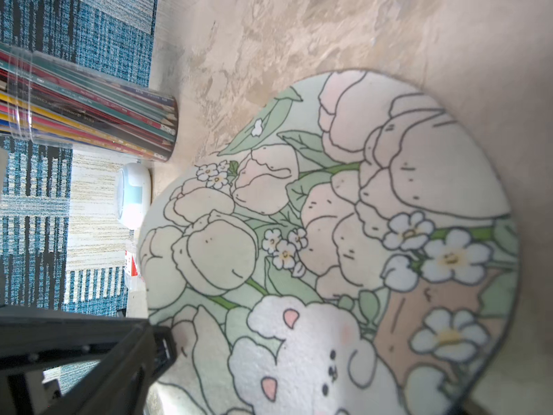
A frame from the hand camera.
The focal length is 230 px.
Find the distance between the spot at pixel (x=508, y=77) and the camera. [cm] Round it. Close to 8 cm.
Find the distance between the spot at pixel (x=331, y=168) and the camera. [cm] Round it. Close to 11 cm.
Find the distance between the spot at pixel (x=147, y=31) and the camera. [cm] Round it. Close to 44 cm.
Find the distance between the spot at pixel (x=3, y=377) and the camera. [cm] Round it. Close to 8 cm.
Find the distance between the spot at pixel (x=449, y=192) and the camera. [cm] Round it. Close to 8 cm.
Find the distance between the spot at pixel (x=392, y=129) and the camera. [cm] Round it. Close to 10 cm.
